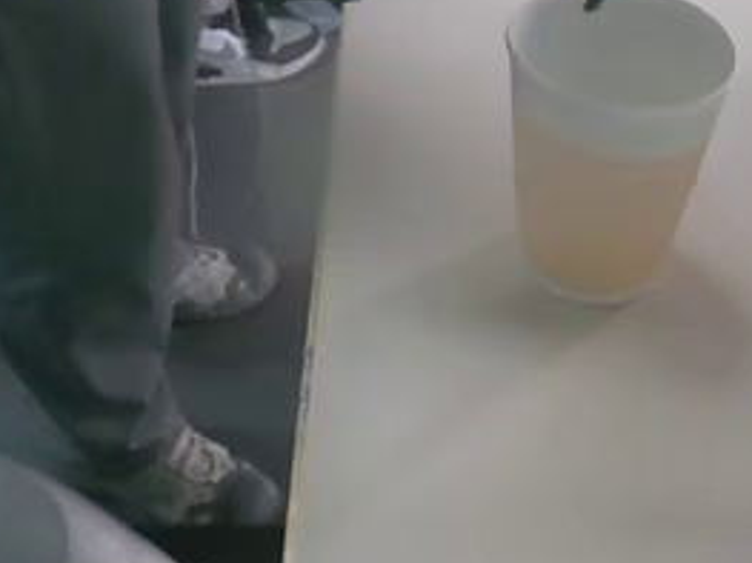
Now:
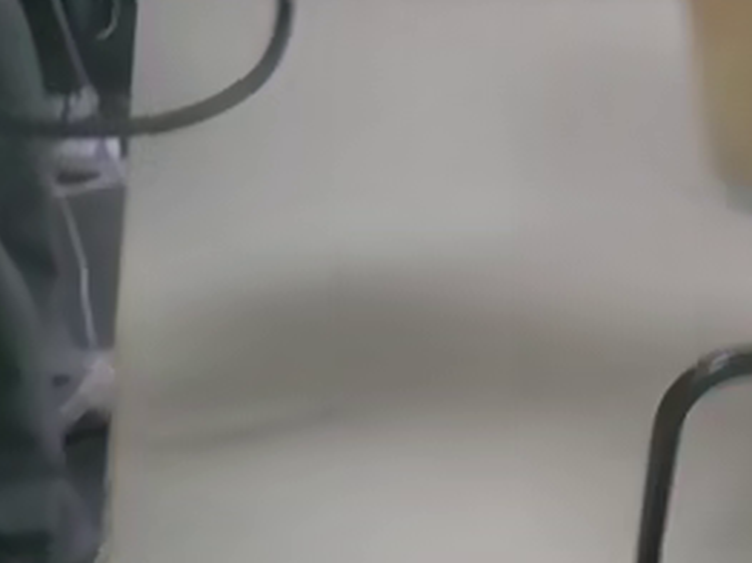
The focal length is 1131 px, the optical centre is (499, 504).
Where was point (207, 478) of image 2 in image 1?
[402, 363]
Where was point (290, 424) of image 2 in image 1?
[482, 325]
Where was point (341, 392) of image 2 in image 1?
[533, 304]
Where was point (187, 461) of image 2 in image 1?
[384, 344]
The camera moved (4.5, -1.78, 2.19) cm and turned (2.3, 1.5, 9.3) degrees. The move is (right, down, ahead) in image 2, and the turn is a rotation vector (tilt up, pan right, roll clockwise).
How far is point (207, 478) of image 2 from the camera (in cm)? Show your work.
Match in image 1: (402, 363)
Lens distortion: small
Without the rotation = (402, 363) rotated by (-2.3, -1.5, -9.3) degrees = (355, 428)
Disparity in x = 355 - 207 = 148 px
Pixels from centre = 355 - 499 = -144 px
Depth = (focal length * move right - pixels from centre * move ahead) / disparity = (1131 * 4.5 - (-144) * 2.19) / 148 = (5089.5 - (-315.36)) / 148 = 5404.86 / 148 = 36.5 cm
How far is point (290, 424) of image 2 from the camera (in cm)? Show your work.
Match in image 1: (482, 325)
Lens distortion: small
Without the rotation = (482, 325) rotated by (-2.3, -1.5, -9.3) degrees = (428, 378)
Disparity in x = 428 - 290 = 138 px
Pixels from centre = 428 - 499 = -71 px
Depth = (focal length * move right - pixels from centre * move ahead) / disparity = (1131 * 4.5 - (-71) * 2.19) / 138 = (5089.5 - (-155.49)) / 138 = 5244.99 / 138 = 38.0 cm
